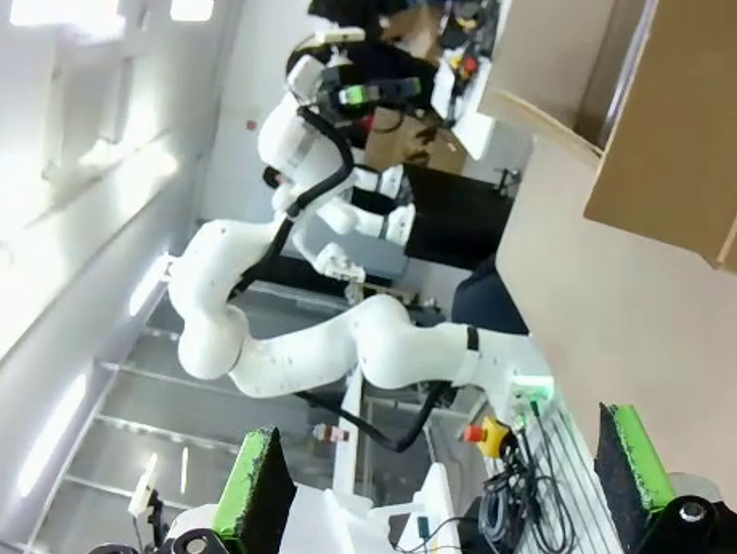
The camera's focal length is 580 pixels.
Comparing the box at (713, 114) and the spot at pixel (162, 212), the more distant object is the spot at pixel (162, 212).
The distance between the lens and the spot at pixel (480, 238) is 10 feet.
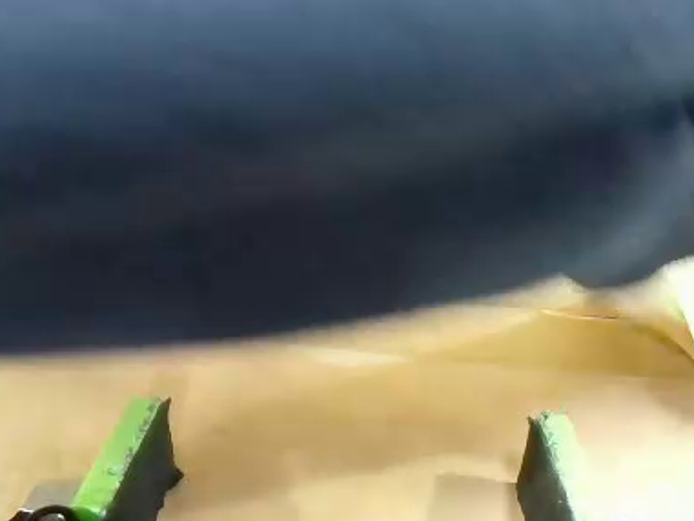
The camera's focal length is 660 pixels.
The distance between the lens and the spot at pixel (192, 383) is 1 foot.
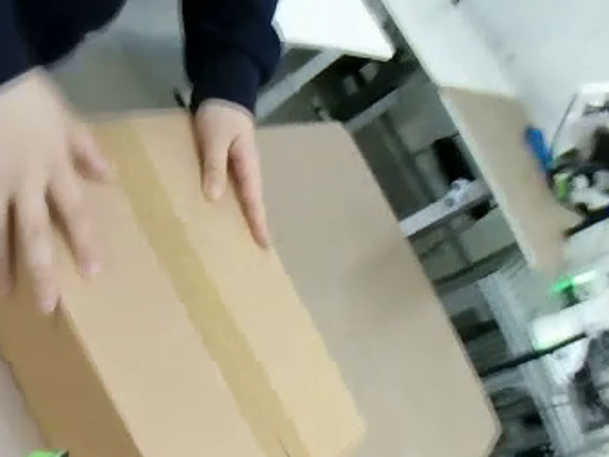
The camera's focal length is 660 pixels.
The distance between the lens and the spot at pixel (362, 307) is 3 feet.
